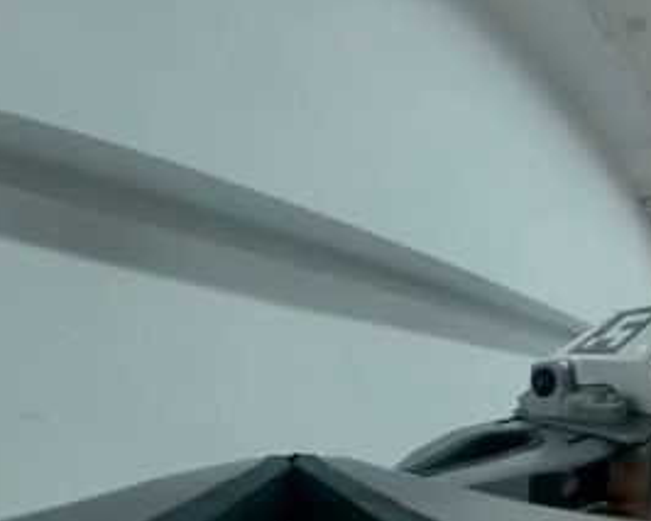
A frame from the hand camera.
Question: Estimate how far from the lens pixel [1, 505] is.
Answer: I'd estimate 405 mm.

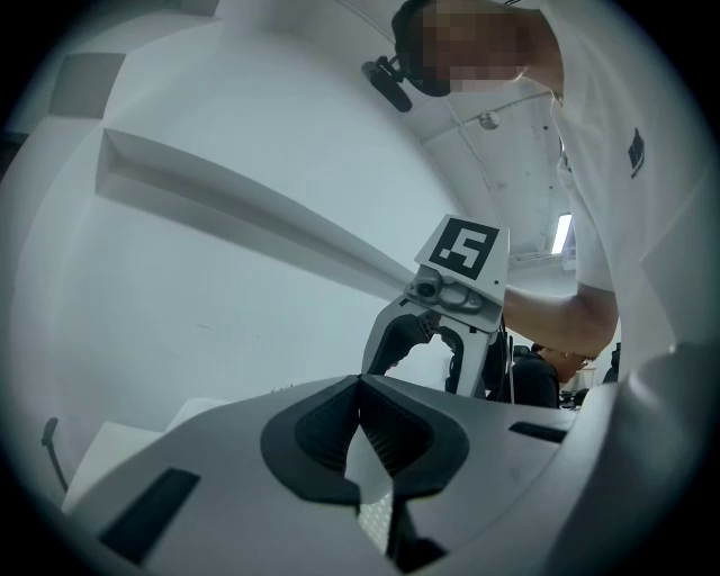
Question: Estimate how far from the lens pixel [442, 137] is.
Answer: I'd estimate 1382 mm.

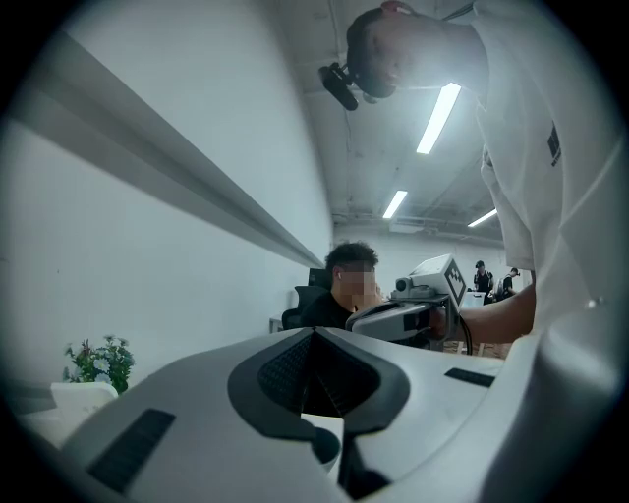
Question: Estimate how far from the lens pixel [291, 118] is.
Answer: I'd estimate 1015 mm.

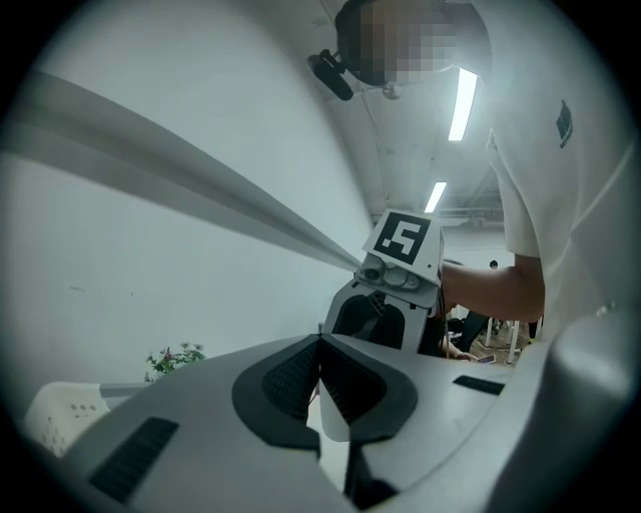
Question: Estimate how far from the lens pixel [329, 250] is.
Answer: I'd estimate 1543 mm.

